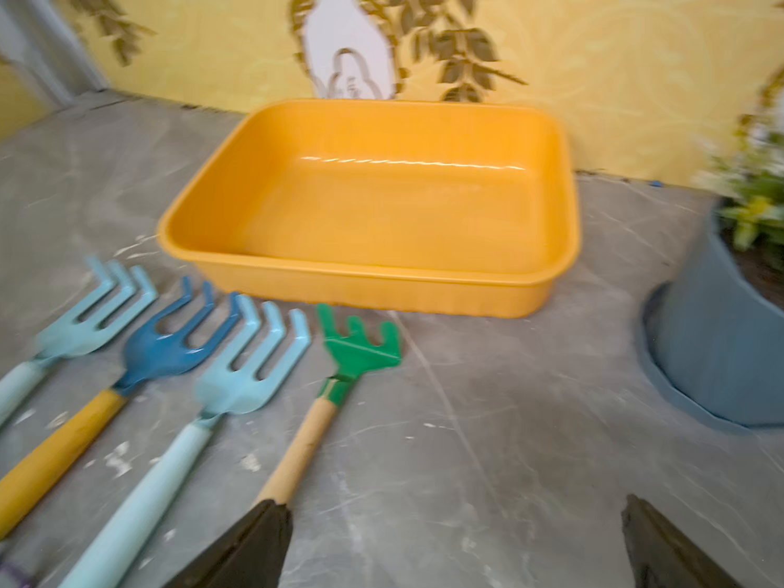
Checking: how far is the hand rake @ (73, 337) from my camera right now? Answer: Around 0.329 m.
